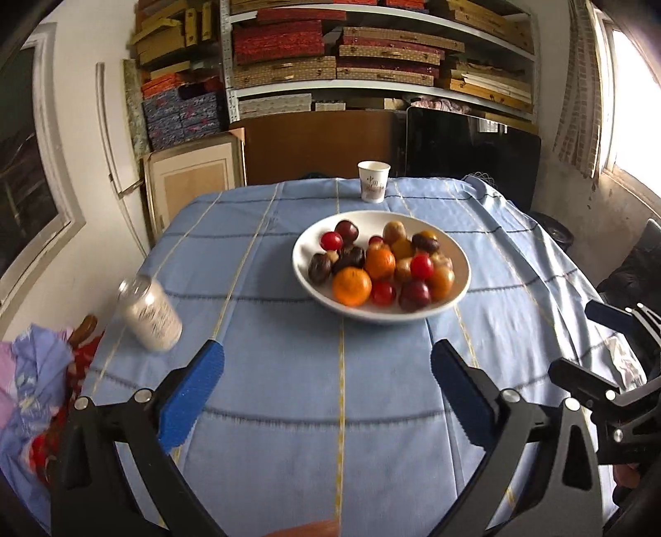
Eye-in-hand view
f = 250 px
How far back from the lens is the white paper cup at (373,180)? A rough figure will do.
Approximately 53 cm
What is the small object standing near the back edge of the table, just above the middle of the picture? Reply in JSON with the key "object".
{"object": "white paper cup"}
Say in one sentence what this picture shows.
Black gripper arms extend toward a cloth-covered table with a dish of fruit on it, in a room with full shelves at the back.
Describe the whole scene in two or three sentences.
A table covered with a blue patterned cloth holds a white dish of round fruit, a small white cup and a pale container lying tilted on the left. Behind it, shelves are stacked with red, yellow and brown items, and a bright window is on the right. Dark gripper parts, one with a blue pad, reach in from the bottom of the view.
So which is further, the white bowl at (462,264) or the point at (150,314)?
The white bowl
